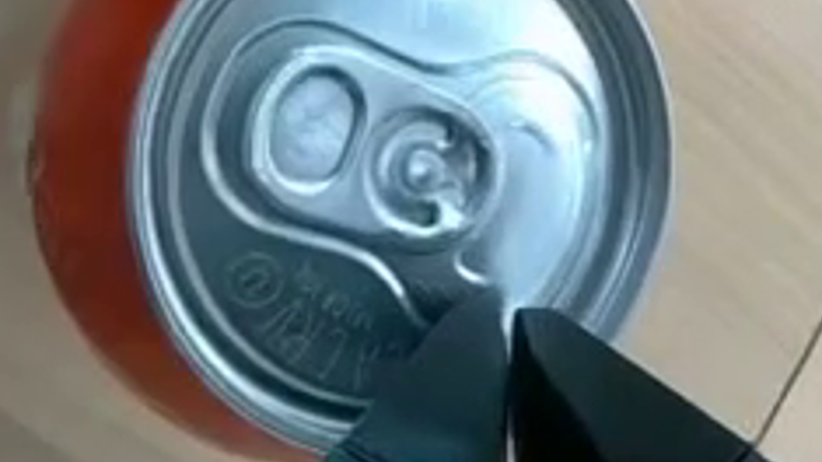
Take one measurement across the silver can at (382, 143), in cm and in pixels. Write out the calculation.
Actual size ≈ 6.1 cm
Edge pixels: (137, 241), (647, 38)
Size in pixels = √((647 − 137)² + (241 − 38)²) = 549 px
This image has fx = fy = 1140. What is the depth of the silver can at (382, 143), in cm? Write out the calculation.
Distance from the camera = focal length × actual size / size in pixels = 1140 × 6.1 / 549 = 12.7 cm
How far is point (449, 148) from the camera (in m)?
0.124
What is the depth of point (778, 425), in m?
0.322
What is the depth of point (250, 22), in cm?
12.0
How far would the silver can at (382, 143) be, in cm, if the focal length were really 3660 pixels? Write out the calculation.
Distance from the camera = focal length × actual size / size in pixels = 3660 × 6.1 / 549 = 40.7 cm
